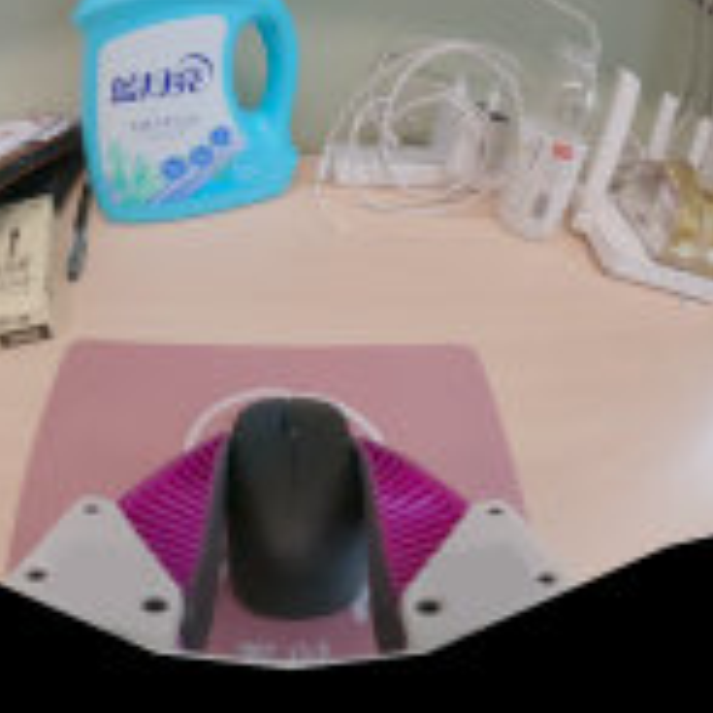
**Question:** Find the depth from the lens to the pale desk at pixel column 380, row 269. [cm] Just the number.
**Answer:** 31

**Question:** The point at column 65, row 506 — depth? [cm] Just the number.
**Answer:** 16

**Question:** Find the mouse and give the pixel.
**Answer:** column 288, row 506

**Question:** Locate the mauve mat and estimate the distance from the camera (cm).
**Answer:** column 196, row 380, 23 centimetres

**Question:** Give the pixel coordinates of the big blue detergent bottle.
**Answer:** column 167, row 80

